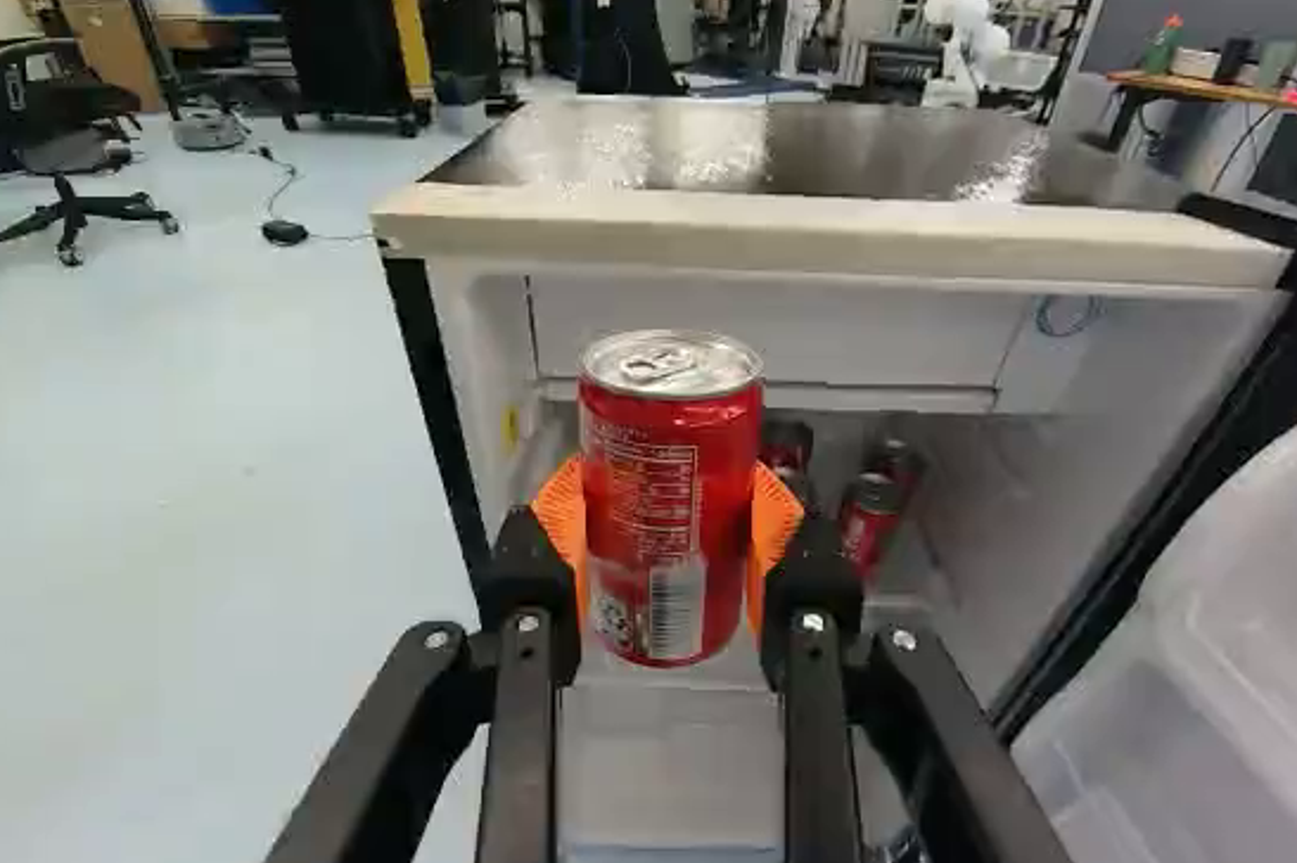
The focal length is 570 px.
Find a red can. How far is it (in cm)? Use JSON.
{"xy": [672, 499], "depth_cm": 15.9}
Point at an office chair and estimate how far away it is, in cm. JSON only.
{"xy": [58, 155], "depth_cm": 194.7}
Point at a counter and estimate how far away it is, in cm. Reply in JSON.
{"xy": [1260, 98], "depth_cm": 203.5}
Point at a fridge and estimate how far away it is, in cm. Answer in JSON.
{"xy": [842, 231], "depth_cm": 26.1}
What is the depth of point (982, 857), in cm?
8.5
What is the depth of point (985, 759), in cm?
9.8
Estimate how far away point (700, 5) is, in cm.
731.0
